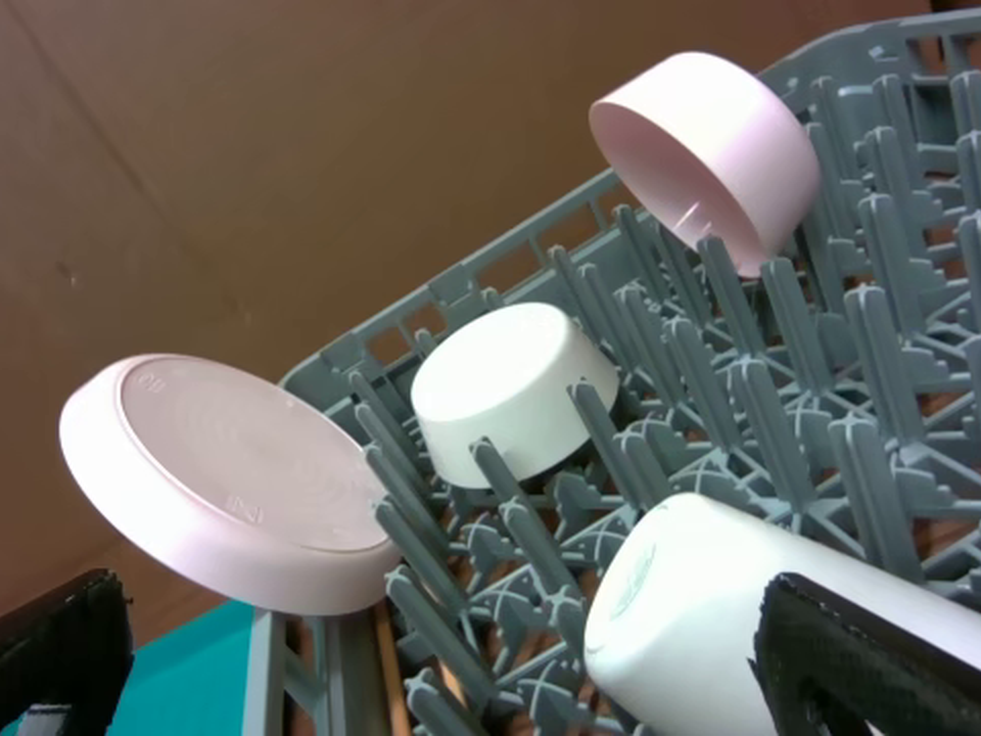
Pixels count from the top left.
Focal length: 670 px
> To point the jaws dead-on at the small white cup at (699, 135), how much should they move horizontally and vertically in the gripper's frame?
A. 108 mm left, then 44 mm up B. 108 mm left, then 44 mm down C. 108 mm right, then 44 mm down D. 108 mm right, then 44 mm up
D.
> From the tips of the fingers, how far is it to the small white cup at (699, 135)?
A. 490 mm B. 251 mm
B.
